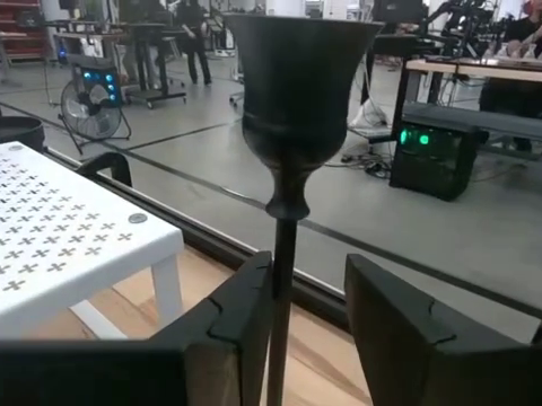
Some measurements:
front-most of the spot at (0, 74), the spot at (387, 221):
the spot at (387, 221)
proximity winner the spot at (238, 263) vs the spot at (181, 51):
the spot at (238, 263)
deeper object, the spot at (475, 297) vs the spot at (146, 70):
the spot at (146, 70)
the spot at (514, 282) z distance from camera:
1.7 m
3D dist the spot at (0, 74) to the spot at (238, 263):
5.7 m
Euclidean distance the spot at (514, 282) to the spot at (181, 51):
4.8 m
